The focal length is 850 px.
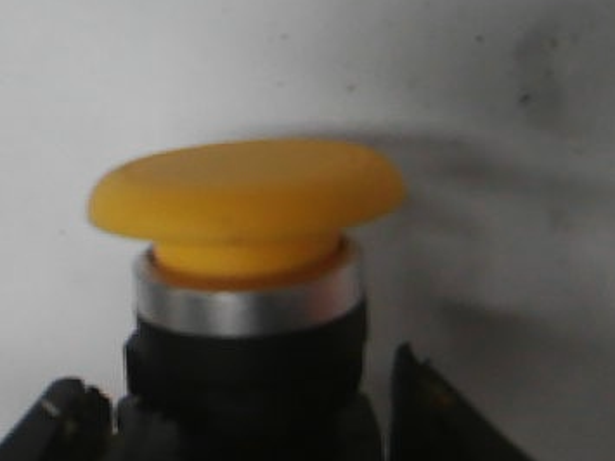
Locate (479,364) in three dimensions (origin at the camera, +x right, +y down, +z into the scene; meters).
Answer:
(0.028, 0.022, 0.145)

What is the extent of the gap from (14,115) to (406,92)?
0.069m

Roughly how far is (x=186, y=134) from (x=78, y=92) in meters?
0.021

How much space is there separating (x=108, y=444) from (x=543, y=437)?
78 millimetres

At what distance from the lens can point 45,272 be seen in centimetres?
15.4

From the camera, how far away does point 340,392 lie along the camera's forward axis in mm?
107

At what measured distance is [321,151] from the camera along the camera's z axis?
120 mm

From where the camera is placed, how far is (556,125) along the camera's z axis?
5.31 inches

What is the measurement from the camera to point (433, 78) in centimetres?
13.6

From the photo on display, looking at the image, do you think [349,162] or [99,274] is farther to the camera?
[99,274]

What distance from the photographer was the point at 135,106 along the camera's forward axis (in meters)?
0.145

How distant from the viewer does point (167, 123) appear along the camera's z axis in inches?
5.70

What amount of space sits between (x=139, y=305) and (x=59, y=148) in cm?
5.6

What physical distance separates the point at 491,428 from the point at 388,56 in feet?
0.212

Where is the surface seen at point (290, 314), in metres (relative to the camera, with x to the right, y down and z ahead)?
(-0.002, 0.010, 0.100)

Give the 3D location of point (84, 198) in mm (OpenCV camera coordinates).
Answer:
(-40, -6, 150)

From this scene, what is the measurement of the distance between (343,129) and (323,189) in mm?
41

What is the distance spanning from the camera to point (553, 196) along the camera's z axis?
0.450 ft

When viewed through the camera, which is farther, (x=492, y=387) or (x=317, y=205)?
(x=492, y=387)

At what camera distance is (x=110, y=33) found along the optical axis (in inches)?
5.65

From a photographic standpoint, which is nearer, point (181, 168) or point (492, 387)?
point (181, 168)
